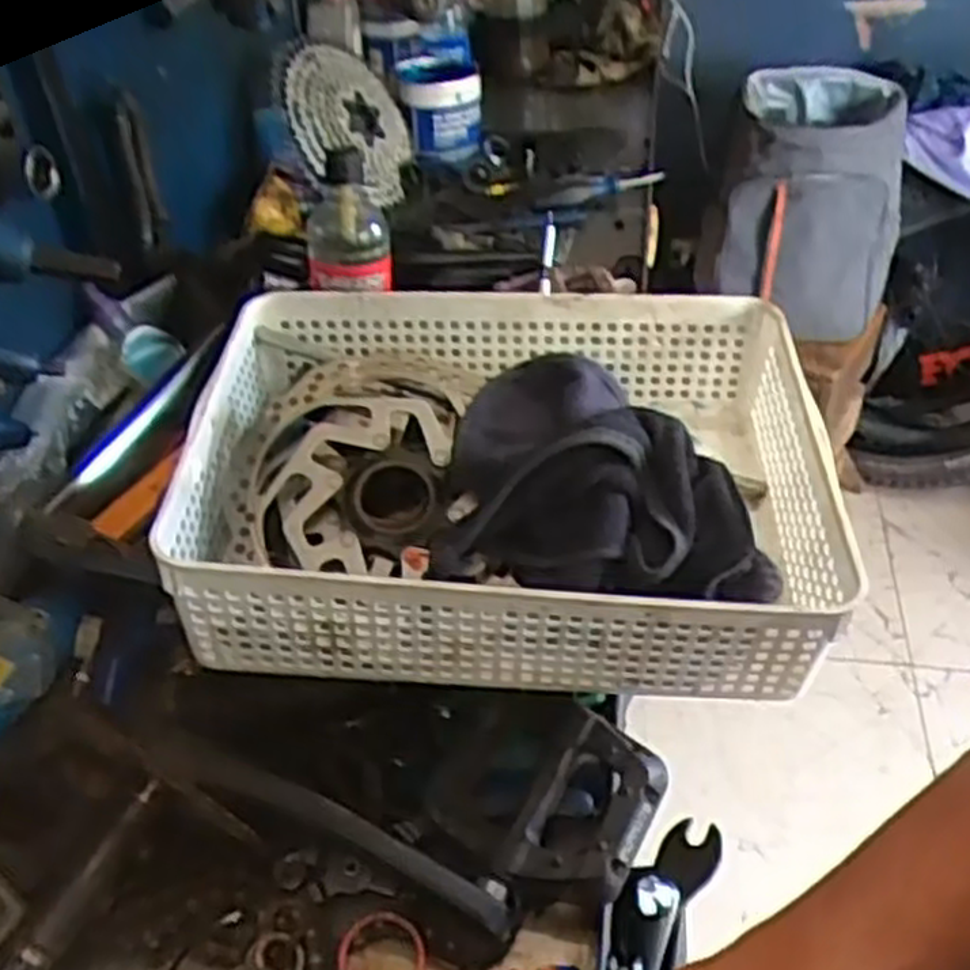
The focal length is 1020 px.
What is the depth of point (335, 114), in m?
1.062
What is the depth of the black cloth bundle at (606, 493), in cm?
52.7
